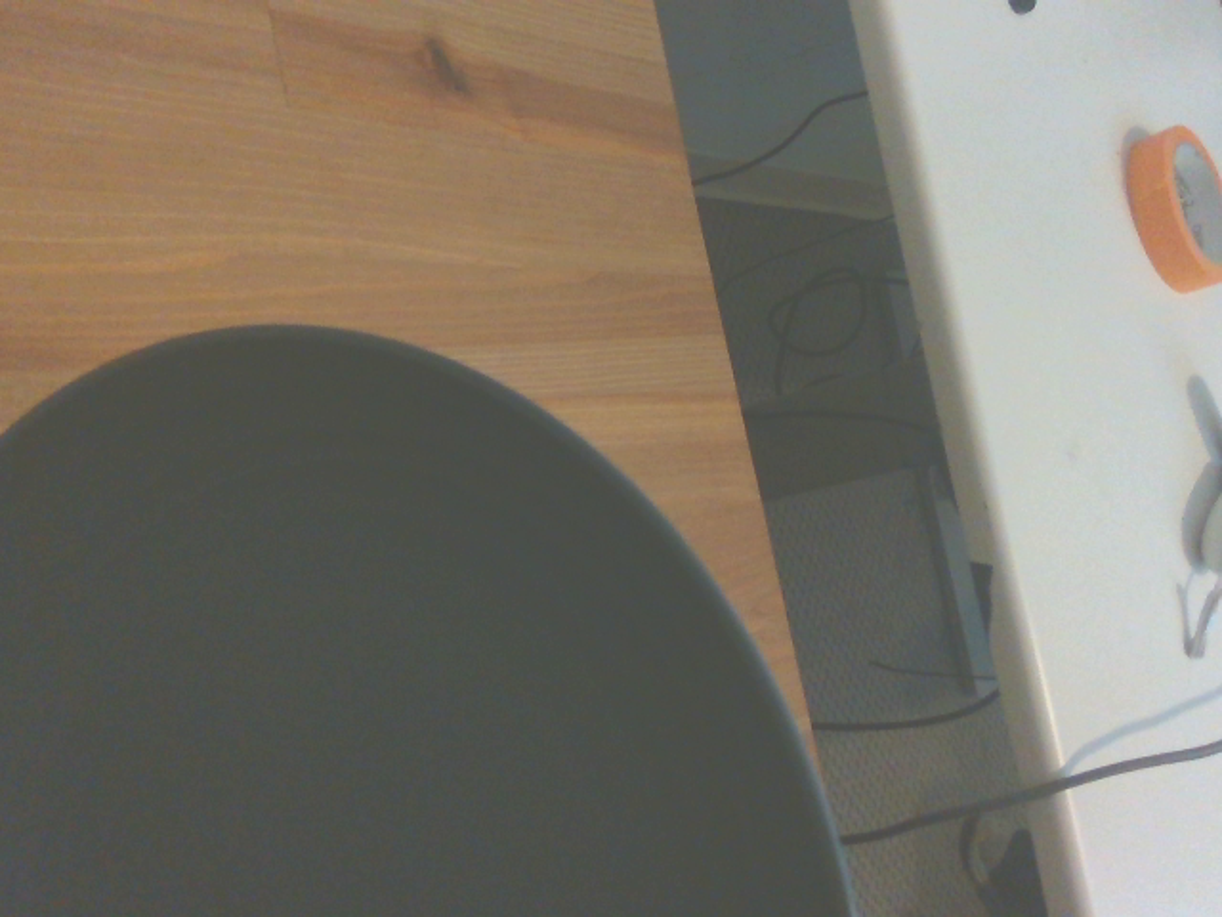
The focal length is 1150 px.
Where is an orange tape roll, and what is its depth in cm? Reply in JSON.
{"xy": [1175, 199], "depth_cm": 71.7}
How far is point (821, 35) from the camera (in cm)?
141.9
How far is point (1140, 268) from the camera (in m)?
0.72
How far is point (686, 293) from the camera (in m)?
0.47
